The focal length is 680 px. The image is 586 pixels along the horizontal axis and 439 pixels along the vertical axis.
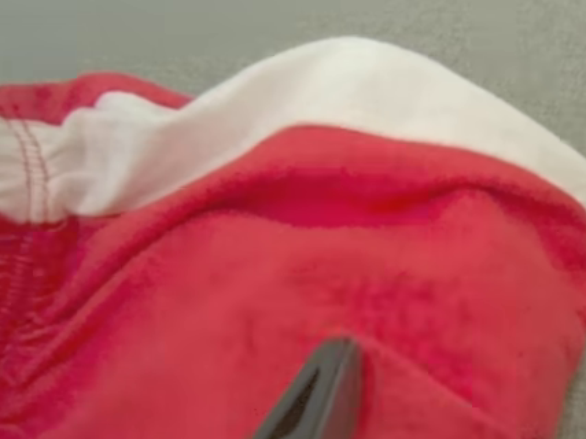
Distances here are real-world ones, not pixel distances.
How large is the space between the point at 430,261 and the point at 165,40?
0.223m

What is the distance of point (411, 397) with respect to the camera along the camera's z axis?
4.24 inches

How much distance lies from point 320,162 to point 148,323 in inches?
1.74

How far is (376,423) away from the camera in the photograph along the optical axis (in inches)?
4.17

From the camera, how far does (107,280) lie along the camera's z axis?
0.153 m

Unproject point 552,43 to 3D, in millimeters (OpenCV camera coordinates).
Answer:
(94, -68, 249)

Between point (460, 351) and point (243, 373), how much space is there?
0.037 meters

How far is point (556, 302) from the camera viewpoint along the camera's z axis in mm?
128

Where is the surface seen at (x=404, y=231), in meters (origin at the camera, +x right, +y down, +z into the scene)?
(0.021, 0.002, 0.133)

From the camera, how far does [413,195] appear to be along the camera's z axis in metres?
0.135

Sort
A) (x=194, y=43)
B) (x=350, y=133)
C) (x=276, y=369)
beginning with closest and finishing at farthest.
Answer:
1. (x=276, y=369)
2. (x=350, y=133)
3. (x=194, y=43)

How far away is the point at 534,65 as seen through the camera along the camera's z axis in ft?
0.783

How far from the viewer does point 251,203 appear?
0.146m

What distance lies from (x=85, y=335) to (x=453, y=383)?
0.074m

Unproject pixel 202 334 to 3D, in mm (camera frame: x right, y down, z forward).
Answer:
(-16, 20, 128)

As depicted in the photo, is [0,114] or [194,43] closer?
[0,114]

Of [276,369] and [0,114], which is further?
[0,114]

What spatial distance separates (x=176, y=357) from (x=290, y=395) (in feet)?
0.116

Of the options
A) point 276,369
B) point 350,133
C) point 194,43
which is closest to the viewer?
point 276,369

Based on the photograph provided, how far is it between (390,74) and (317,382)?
0.250 feet

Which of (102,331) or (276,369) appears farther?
(102,331)

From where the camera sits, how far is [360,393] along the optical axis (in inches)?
4.21

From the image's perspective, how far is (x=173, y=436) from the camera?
0.390 feet
